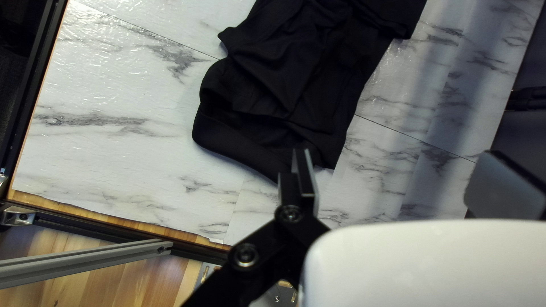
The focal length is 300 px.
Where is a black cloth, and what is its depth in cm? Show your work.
Location: (306, 46)
Edges: (224, 30), (359, 95)
Apparent span = sqrt((359 - 224)^2 + (95 - 30)^2) = 150 px
True span ≈ 24.1 cm
Depth = focal length * true span / apparent span = 300 * 24.1 / 150 = 48.2 cm
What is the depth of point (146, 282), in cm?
47.1
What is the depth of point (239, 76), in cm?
44.5
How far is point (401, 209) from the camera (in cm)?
57.3
